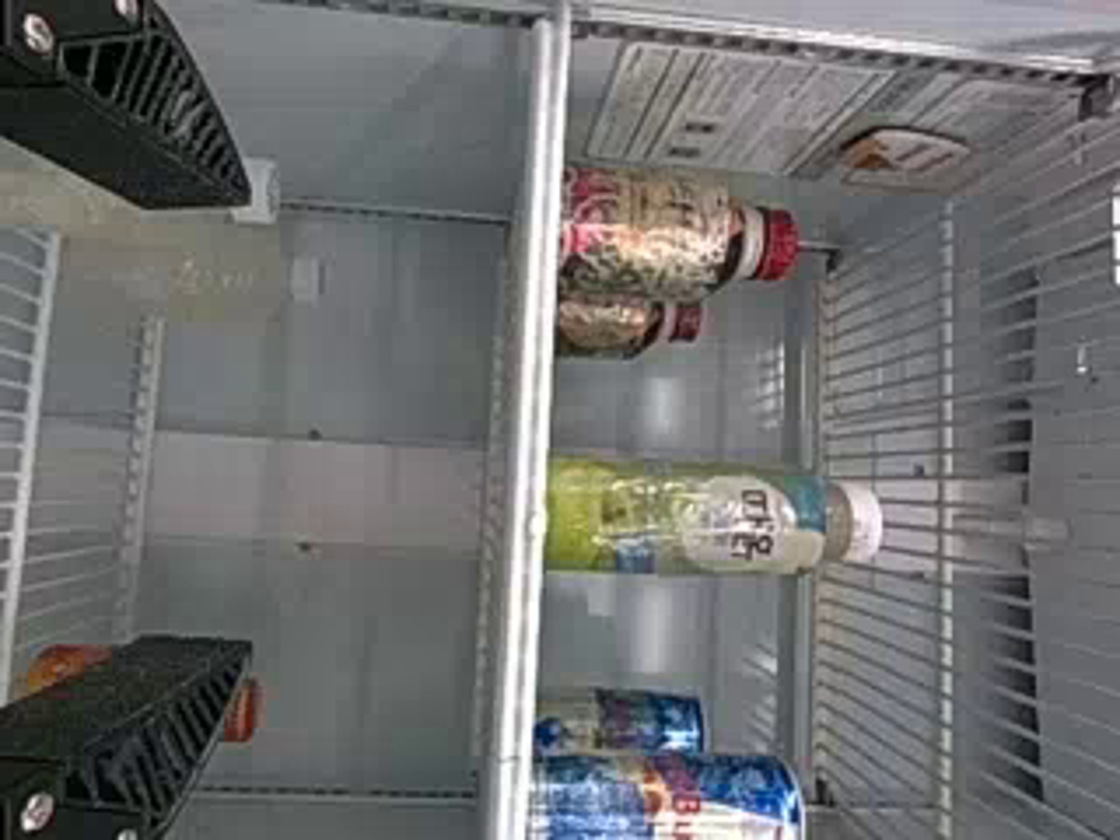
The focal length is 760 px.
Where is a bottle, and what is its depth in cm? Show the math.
Location: (649, 516)
Endpoints: (714, 467), (714, 572)
Size in the image = 572 - 467 = 105 px
Physical size ≈ 5.0 cm
Distance from the camera = focal length × physical size / size in the image = 760 × 5.0 / 105 = 36.2 cm
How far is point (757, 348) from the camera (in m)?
0.678
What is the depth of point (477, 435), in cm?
64.2
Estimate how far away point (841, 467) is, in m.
0.629
